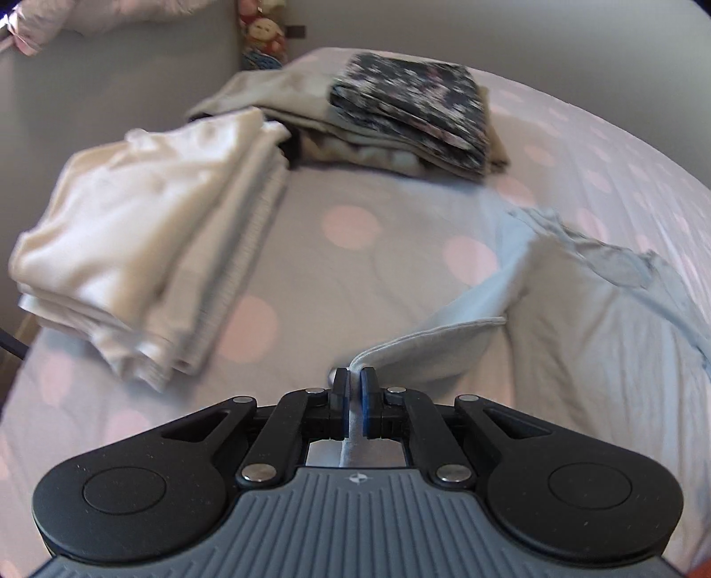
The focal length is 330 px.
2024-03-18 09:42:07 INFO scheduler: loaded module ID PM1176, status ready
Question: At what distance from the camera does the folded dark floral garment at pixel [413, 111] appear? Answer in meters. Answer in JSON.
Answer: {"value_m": 0.364}

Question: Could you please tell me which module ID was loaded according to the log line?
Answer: The module ID loaded was PM1176.

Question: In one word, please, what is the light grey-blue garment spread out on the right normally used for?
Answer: Wearing

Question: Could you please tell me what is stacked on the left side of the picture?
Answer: It is a pile of folded white and cream cloth.

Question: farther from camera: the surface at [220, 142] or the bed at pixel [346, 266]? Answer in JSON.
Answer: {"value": "bed at pixel [346, 266]"}

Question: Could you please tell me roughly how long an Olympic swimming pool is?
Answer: An Olympic swimming pool is 50 metres long.

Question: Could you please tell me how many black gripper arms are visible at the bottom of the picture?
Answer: There are two black gripper arms.

